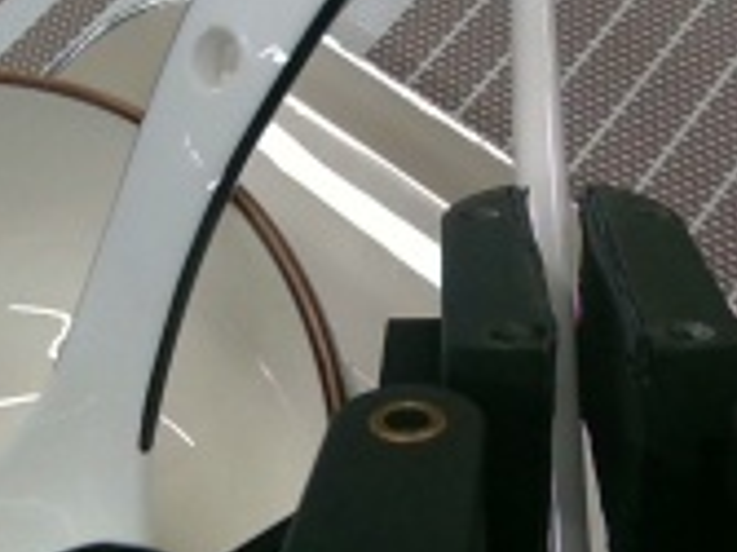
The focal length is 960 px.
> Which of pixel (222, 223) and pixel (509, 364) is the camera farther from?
As for pixel (222, 223) and pixel (509, 364), the farther away is pixel (222, 223).
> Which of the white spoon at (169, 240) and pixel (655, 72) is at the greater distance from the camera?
In terms of distance to the camera, between the white spoon at (169, 240) and pixel (655, 72) the larger belongs to pixel (655, 72).
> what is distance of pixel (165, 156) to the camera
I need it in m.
Measured from the camera, pixel (165, 156) is 0.111 m away.
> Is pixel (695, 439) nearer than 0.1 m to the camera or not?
yep
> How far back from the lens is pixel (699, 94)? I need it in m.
The estimated depth of pixel (699, 94) from the camera is 0.180 m.
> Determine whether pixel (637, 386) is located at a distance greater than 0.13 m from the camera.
nope
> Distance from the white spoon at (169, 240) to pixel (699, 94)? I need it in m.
The direct distance between pixel (699, 94) and the white spoon at (169, 240) works out to 0.114 m.
